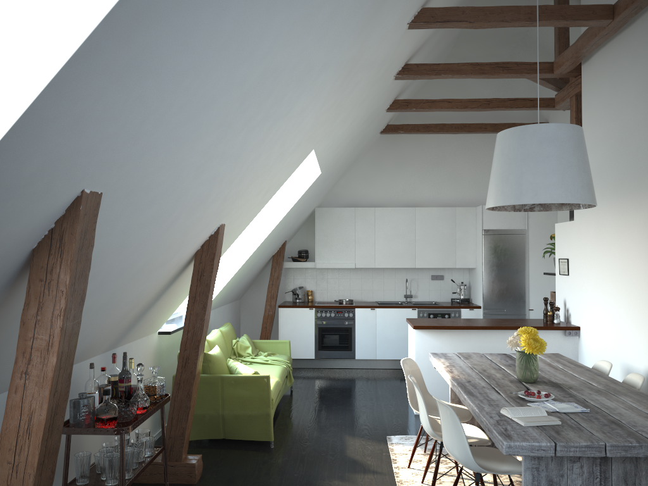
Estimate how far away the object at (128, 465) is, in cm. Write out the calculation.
Endpoints: (129, 446), (128, 479)
Physical size: about 18.5 cm
Size in the image = sqrt((129 - 128)^2 + (479 - 446)^2) = 33 px
Focal length: about 560 px
Distance from the camera = focal length * physical size / size in the image = 560 * 18.5 / 33 = 313.9 cm
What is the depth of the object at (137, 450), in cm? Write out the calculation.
Endpoints: (138, 438), (137, 462)
Physical size: about 14.7 cm
Size in the image = sqrt((138 - 137)^2 + (462 - 438)^2) = 24 px
Distance from the camera = focal length * physical size / size in the image = 560 * 14.7 / 24 = 343.0 cm
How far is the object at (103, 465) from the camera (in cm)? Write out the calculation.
Endpoints: (112, 446), (102, 479)
Physical size: about 18.9 cm
Size in the image = sqrt((112 - 102)^2 + (479 - 446)^2) = 34 px
Distance from the camera = focal length * physical size / size in the image = 560 * 18.9 / 34 = 311.3 cm
